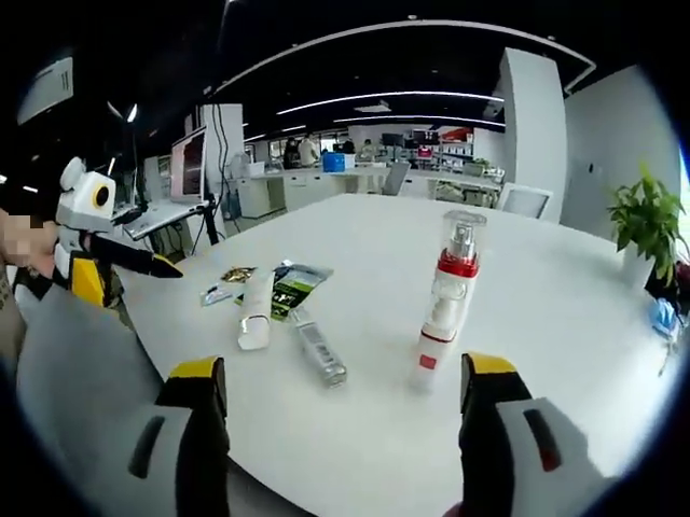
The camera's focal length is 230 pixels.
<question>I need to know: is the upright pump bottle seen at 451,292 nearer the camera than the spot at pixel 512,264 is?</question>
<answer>yes</answer>
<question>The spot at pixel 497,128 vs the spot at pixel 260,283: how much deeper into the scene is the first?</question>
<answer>around 383.1 cm</answer>
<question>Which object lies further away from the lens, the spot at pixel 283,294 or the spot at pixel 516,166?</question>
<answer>the spot at pixel 516,166</answer>
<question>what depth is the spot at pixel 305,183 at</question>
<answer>around 290.5 cm</answer>
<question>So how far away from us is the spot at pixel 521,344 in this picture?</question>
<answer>around 21.9 cm</answer>
